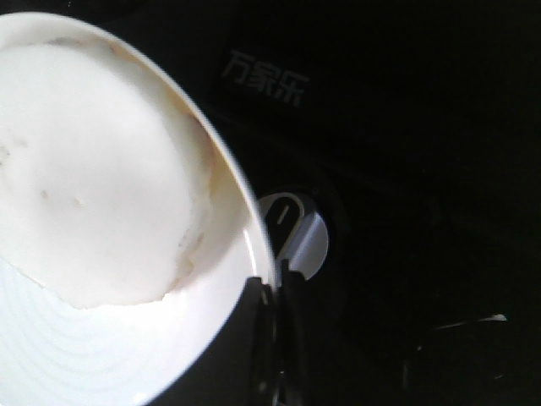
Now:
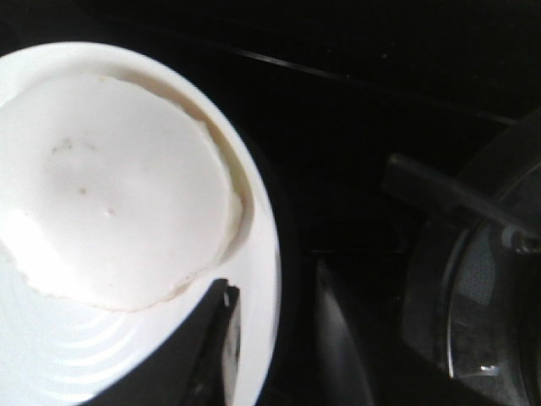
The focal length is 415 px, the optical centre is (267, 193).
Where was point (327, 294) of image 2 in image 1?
on the gripper
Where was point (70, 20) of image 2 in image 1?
out of view
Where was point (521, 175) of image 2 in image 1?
out of view
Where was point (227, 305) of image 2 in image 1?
on the gripper
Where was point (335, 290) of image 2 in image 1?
on the gripper
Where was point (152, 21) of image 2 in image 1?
out of view
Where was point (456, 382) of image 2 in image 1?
on the gripper
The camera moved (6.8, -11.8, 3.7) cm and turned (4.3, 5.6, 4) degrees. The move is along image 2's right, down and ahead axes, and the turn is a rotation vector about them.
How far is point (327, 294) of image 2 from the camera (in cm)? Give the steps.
In image 1: it moves with the camera, so can't triangulate
Estimated depth ≈ 9.9 cm
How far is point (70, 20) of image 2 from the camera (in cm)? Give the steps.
In image 1: out of view, so can't triangulate
Estimated depth ≈ 19.6 cm
